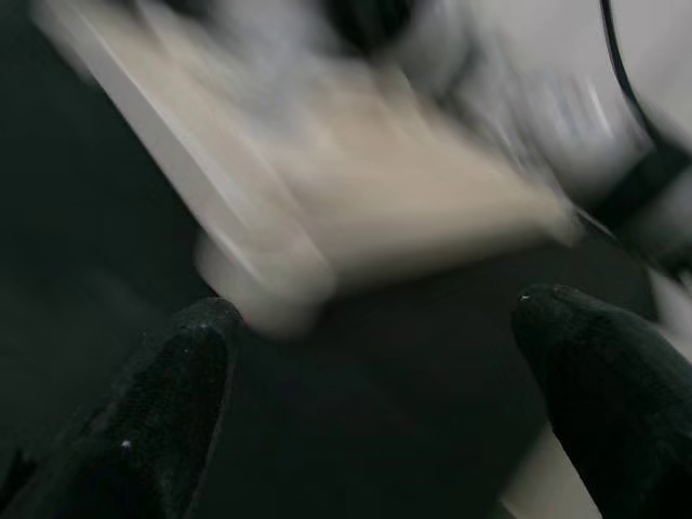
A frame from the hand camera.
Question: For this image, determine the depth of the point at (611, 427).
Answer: approx. 67 mm

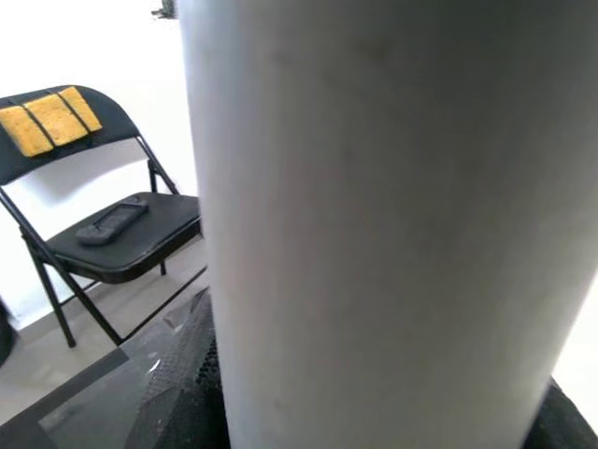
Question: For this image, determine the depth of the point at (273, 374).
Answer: approx. 58 mm

